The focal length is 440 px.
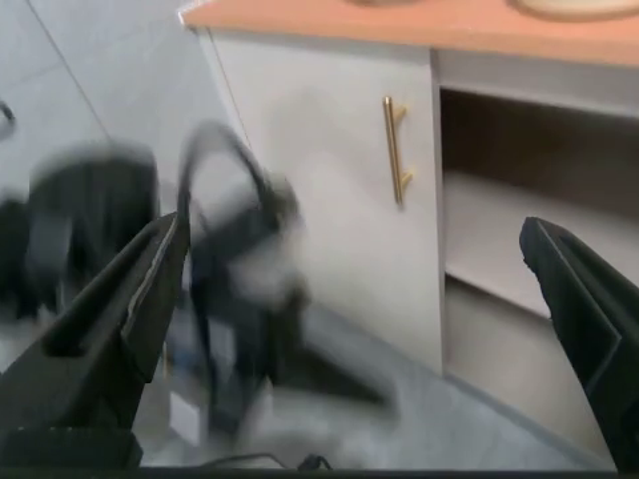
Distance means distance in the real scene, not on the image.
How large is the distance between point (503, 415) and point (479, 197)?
458 millimetres

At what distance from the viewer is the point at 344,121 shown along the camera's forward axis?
0.58 meters

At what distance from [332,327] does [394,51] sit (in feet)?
2.60

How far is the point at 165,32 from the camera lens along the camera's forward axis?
2.179 feet

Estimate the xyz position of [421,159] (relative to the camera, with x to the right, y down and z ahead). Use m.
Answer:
(0.124, -0.098, 0.528)

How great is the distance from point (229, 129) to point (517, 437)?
0.81m

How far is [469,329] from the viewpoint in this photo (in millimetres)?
890

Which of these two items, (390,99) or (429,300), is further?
(429,300)

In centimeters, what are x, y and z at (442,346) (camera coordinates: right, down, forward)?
(22.8, 19.8, 80.5)

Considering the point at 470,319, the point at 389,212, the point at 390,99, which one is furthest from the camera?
the point at 470,319

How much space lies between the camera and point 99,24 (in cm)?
60.3

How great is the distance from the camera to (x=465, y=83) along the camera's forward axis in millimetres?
434

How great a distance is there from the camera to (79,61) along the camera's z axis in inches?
23.81

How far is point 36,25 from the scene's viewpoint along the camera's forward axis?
56.1cm

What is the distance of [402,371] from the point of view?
0.99 metres

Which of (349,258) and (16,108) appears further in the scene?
(349,258)

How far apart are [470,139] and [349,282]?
0.38 meters

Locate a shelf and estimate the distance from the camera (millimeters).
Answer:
[495,244], 680 millimeters
